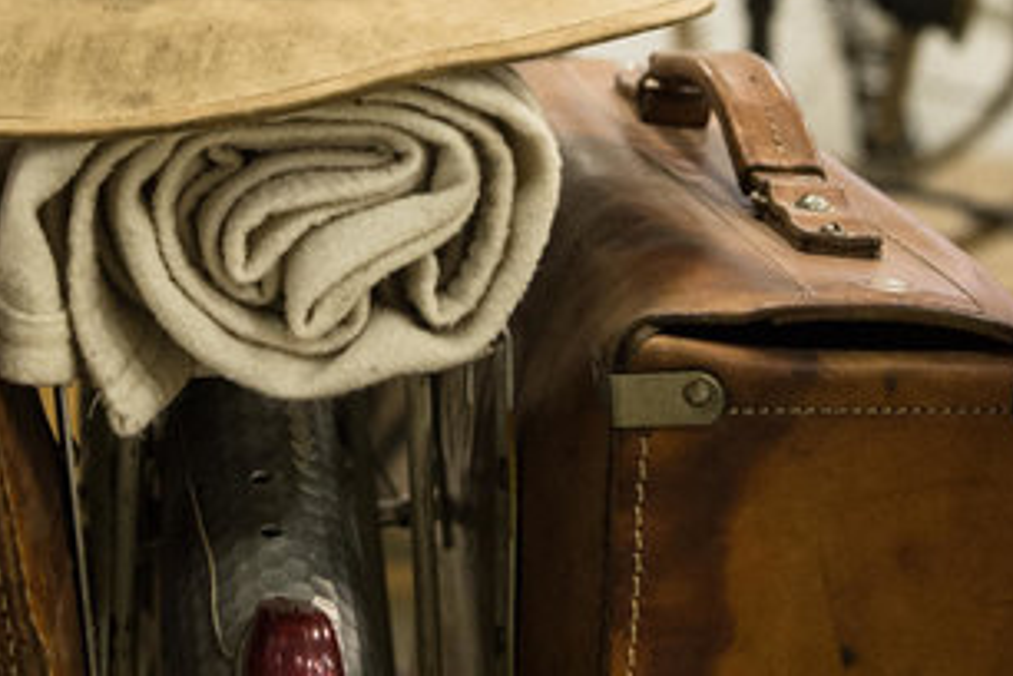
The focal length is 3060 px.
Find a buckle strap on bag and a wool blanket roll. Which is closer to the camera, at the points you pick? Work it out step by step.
Buckle strap on bag: pixel (756, 144), depth ~ 95.2 cm
Wool blanket roll: pixel (259, 240), depth ~ 86.4 cm
Compare the depths: 86.4 < 95.2
Answer: wool blanket roll
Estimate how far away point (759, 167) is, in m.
0.946
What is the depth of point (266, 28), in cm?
84.8
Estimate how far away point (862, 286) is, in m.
0.872
